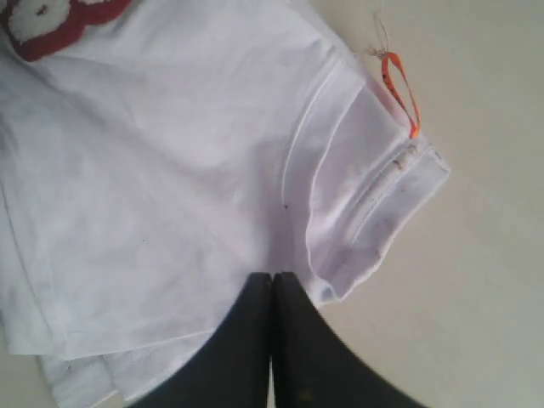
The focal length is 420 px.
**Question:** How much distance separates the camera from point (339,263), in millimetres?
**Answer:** 225mm

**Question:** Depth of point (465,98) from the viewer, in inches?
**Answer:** 10.0in

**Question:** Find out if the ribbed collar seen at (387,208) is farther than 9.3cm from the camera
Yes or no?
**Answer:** yes

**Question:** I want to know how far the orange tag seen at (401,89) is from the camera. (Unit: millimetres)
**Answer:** 252mm

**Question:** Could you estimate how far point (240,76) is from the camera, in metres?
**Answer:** 0.224m

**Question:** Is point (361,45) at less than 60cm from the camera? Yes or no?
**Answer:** yes

